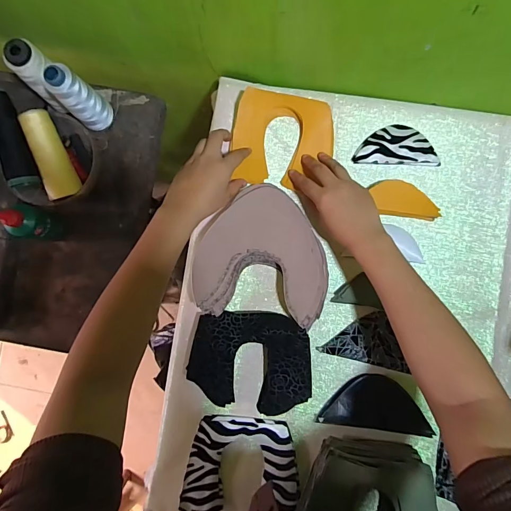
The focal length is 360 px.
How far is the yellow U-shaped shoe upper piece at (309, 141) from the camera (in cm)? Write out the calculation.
Edge pixels: (230, 142), (333, 141)
True size ≈ 14.1 cm
Size in pixels = √((333 - 230)² + (142 - 141)²) = 103 px
Depth = focal length × true size / size in pixels = 360 × 14.1 / 103 = 49.3 cm
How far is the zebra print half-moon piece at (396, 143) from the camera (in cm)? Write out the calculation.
Edge pixels: (352, 157), (440, 159)
True size ≈ 12.2 cm
Size in pixels = √((440 - 352)² + (159 - 157)²) = 88 px
Depth = focal length × true size / size in pixels = 360 × 12.2 / 88 = 49.9 cm
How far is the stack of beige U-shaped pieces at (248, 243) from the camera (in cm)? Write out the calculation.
Edge pixels: (249, 185), (307, 330)
True size ≈ 20.6 cm
Size in pixels = √((307 - 249)² + (330 - 185)²) = 156 px
Depth = focal length × true size / size in pixels = 360 × 20.6 / 156 = 47.5 cm
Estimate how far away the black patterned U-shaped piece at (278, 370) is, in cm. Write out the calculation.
Edge pixels: (186, 366), (311, 366)
True size ≈ 16.7 cm
Size in pixels = 311 - 186 = 125 px
Depth = focal length × true size / size in pixels = 360 × 16.7 / 125 = 48.1 cm
